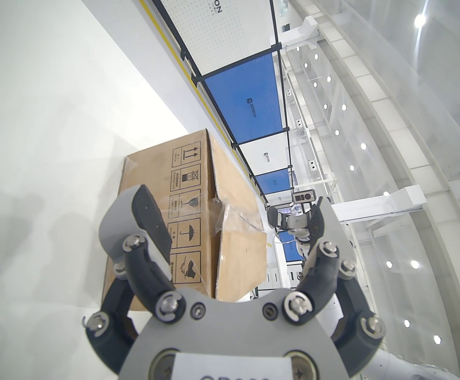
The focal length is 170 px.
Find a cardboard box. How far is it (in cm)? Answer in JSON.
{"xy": [206, 203], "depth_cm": 21.3}
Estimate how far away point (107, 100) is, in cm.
28.3
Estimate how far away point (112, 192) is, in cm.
26.5
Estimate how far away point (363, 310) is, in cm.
6.6
